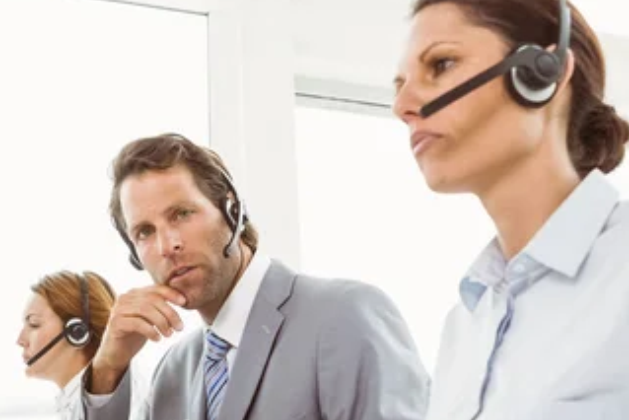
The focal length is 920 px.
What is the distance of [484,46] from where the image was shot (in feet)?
4.10

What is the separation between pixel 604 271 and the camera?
1.05 metres

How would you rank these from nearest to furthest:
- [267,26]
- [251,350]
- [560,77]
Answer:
1. [560,77]
2. [251,350]
3. [267,26]

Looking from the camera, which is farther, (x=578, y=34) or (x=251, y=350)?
(x=251, y=350)

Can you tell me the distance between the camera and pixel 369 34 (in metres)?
3.27

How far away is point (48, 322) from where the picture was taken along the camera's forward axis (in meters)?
2.40

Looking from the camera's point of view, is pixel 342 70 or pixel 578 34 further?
pixel 342 70

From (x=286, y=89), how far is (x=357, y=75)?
14.2 inches

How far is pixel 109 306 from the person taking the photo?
2.39 m

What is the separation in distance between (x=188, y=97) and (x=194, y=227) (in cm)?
126

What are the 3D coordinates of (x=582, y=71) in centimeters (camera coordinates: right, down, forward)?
(37, -19, 135)

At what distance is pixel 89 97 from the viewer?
283 centimetres

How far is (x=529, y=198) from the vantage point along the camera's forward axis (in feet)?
4.01

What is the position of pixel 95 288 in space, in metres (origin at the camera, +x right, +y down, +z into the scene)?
(-0.59, 0.21, 2.43)

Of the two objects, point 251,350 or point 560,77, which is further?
point 251,350

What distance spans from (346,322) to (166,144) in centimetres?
56

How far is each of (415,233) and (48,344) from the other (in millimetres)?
1399

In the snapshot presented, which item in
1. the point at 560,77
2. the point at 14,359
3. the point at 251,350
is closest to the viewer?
the point at 560,77

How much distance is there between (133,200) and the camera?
6.04 feet

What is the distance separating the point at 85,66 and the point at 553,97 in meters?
1.94

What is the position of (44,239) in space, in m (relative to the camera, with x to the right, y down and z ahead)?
(-0.80, 0.09, 2.65)

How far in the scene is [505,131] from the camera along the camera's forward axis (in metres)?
1.21

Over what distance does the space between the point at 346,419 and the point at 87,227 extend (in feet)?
4.69
